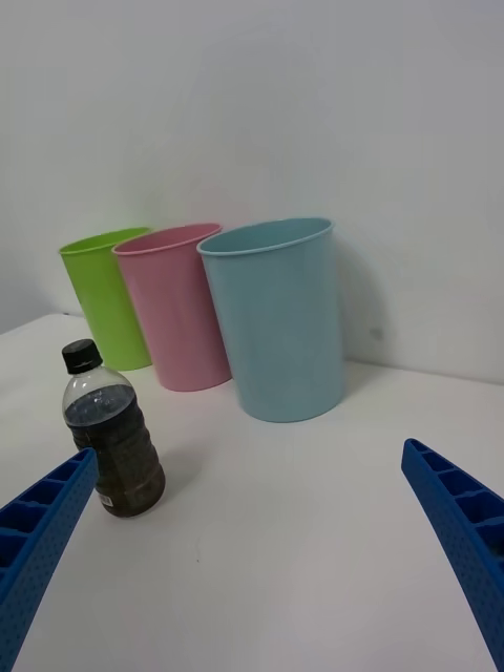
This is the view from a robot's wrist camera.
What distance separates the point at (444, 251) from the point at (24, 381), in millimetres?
The real-world distance between the point at (444, 251) and the point at (24, 381) is approximately 733 millimetres.
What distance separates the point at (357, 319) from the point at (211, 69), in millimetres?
The real-world distance between the point at (357, 319) and the point at (211, 69) is approximately 390 millimetres.
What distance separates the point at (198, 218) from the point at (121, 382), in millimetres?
The real-world distance between the point at (198, 218) and the point at (121, 382) is approximately 371 millimetres.
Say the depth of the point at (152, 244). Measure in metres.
Measured from the camera, the point at (152, 244) is 0.663 metres away.
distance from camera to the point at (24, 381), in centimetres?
The camera is separated from the point at (24, 381) by 76.9 centimetres.
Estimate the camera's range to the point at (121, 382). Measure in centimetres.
In this image, the depth of the point at (121, 382) is roughly 39.3 centimetres.
